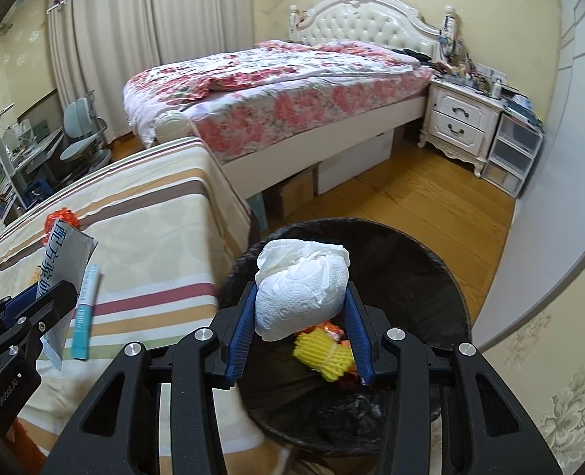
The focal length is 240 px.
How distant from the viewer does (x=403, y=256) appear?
0.291m

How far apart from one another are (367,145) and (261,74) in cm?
74.2

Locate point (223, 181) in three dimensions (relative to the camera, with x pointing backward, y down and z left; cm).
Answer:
(-39.9, -9.5, 11.9)

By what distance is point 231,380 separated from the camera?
6.6 centimetres

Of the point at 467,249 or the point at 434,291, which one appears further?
the point at 467,249

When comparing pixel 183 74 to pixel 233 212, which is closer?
pixel 233 212

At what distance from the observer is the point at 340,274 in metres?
0.108

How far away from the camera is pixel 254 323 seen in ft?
0.338

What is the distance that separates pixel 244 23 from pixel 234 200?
3.248 metres

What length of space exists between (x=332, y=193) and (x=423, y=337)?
3.519 ft

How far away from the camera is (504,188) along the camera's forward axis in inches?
46.87

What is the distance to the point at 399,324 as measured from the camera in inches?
11.10

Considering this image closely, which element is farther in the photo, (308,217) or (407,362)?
(308,217)

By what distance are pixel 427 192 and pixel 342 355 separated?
1.257 m

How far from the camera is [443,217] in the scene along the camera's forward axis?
1.093 meters

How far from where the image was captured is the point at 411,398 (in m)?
0.049

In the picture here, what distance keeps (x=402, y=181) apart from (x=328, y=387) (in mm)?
1304

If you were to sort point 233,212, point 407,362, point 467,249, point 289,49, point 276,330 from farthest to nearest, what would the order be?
1. point 289,49
2. point 467,249
3. point 233,212
4. point 276,330
5. point 407,362

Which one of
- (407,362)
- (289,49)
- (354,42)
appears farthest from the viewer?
(289,49)

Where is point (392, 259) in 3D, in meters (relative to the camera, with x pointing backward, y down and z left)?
(-0.301, 0.030, -0.131)

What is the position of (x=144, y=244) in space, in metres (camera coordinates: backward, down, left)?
(-0.214, 0.009, 0.150)

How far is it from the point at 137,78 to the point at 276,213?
1.607 m

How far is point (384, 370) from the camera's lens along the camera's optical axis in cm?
6.3
